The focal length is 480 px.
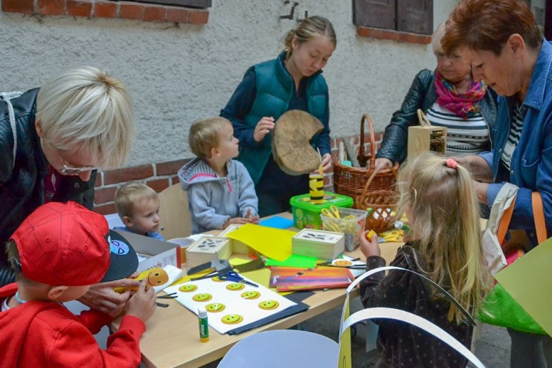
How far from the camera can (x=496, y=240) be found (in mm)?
1533

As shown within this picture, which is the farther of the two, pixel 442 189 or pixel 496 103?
pixel 496 103

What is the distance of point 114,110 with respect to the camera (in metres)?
1.43

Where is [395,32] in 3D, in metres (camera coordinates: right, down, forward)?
(1.18, -1.50, 4.78)

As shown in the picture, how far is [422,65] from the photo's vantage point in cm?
534

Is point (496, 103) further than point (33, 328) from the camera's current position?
Yes

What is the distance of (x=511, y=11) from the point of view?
1.51 m

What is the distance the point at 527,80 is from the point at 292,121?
1.26 meters

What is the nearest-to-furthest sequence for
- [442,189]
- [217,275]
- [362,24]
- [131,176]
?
[442,189] → [217,275] → [131,176] → [362,24]

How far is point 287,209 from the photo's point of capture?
294 cm

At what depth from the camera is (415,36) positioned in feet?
16.6

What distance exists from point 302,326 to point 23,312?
2.08 metres

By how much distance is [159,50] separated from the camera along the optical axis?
3.04 m

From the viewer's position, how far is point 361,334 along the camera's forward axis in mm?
3033

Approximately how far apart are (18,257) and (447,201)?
1219mm

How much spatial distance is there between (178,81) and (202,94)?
0.22m

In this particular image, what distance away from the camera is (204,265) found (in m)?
1.87

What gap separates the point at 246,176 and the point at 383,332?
1345 mm

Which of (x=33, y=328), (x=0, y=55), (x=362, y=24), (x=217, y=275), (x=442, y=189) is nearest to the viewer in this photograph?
(x=33, y=328)

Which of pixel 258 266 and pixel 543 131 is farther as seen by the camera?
pixel 258 266

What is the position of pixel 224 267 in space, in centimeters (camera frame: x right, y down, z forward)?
(-20, 32, 185)

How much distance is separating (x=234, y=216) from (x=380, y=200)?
2.72 feet

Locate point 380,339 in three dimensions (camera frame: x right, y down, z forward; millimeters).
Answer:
(342, 508, 1585)
